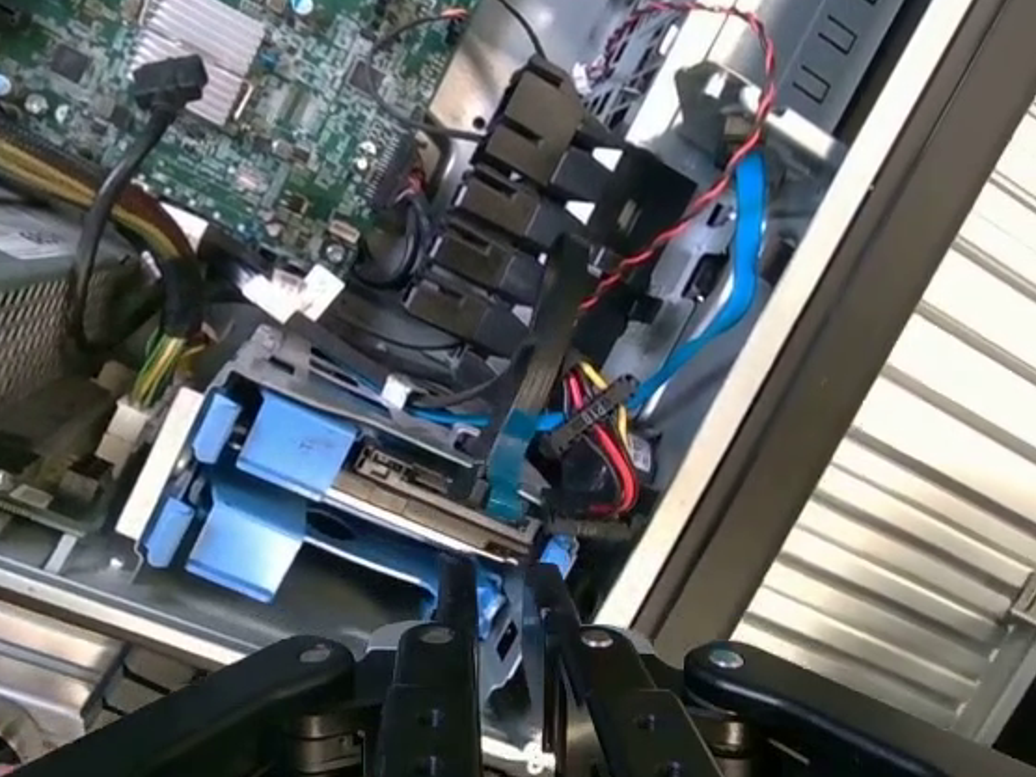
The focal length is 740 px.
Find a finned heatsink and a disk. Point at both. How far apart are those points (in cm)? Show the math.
Finned heatsink: at (194, 34), depth ≈ 29.3 cm
Disk: at (431, 504), depth ≈ 21.8 cm
Offset across the image ≈ 20.1 cm
Depth offset = 29.3 - 21.8 = 7.5 cm
Straight-line distance = sqrt(offset across the image^2 + depth offset^2) = sqrt(20.1^2 + 7.5^2) = 21.5 cm
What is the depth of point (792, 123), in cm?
20.0
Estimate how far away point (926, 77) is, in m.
0.197
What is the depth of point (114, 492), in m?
0.226
